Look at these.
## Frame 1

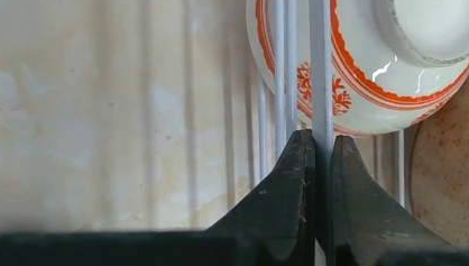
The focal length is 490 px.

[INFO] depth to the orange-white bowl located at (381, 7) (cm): 16.2
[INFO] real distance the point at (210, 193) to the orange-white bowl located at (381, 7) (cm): 12.3
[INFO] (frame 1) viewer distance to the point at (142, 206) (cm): 23.3
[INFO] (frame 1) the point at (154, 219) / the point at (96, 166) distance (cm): 3.5
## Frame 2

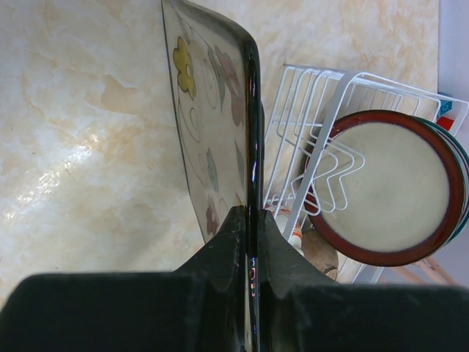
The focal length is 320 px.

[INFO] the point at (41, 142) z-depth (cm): 26.5
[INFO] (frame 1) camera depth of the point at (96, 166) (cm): 22.6
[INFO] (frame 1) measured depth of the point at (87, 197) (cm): 22.6
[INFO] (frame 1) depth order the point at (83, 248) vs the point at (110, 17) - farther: point at (110, 17)
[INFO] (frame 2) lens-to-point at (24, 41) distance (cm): 22.8
